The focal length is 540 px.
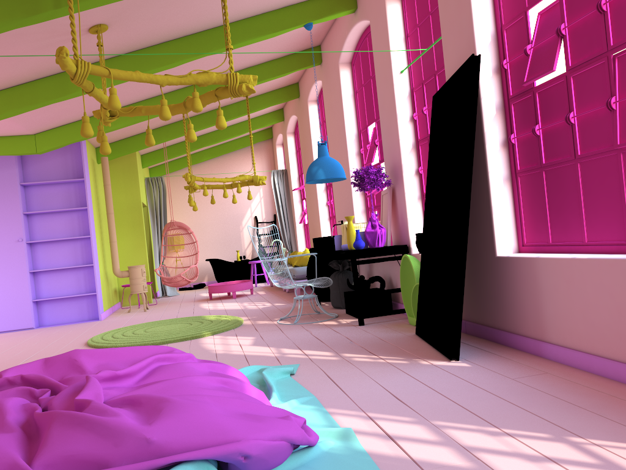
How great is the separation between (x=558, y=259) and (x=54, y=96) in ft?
18.1

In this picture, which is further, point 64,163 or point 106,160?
point 106,160

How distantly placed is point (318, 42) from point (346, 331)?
17.1ft

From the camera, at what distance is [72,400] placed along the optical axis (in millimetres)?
2330

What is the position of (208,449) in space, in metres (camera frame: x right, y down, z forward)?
(-0.38, 0.75, 1.95)

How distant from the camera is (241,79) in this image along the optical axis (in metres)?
4.64

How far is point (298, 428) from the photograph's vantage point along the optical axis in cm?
233

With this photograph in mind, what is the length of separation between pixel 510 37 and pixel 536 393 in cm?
269

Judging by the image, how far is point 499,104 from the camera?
14.1ft

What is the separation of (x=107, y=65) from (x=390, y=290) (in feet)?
13.6

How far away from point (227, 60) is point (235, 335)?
4.14 meters

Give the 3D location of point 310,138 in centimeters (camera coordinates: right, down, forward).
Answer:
(-5, -197, 1035)

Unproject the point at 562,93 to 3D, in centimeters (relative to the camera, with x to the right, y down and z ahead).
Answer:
(169, -99, 366)

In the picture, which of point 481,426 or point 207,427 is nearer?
point 207,427

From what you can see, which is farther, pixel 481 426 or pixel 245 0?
pixel 245 0

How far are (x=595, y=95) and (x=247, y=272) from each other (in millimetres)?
10848

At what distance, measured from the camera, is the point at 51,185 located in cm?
898

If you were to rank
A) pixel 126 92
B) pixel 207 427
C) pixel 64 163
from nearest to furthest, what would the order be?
pixel 207 427 → pixel 126 92 → pixel 64 163

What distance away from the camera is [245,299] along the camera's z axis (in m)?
9.94

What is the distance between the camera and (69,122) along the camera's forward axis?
803cm

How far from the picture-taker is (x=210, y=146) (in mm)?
14323

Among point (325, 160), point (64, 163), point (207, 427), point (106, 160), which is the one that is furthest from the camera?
point (106, 160)

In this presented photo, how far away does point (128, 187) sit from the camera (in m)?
11.1
